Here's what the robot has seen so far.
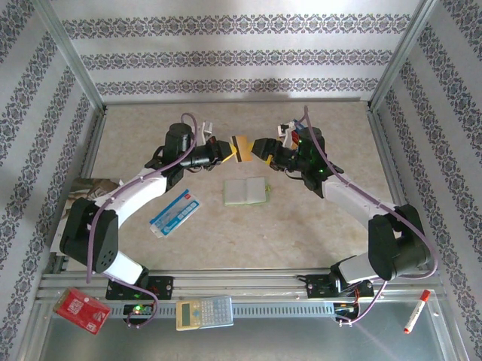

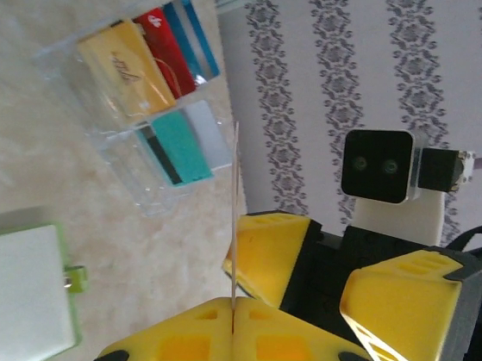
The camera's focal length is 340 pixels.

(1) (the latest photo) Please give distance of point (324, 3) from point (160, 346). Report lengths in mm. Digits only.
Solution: 735
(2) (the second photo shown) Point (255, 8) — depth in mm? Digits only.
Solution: 726
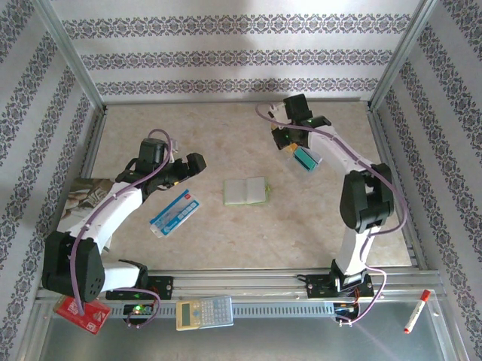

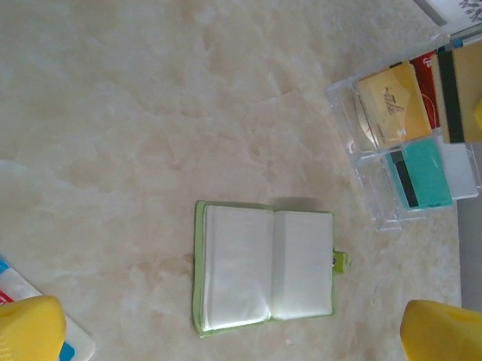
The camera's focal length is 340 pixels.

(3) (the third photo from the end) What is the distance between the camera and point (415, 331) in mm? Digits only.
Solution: 113
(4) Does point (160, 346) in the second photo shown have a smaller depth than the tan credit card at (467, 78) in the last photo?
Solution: Yes.
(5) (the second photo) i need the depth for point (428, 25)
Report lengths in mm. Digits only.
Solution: 608
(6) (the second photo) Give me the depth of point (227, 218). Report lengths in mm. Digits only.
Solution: 602
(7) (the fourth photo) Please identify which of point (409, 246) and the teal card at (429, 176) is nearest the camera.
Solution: teal card at (429, 176)
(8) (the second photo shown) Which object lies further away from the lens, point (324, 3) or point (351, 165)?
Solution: point (324, 3)
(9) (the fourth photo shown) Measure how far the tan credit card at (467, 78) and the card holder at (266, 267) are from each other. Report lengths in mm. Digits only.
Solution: 241
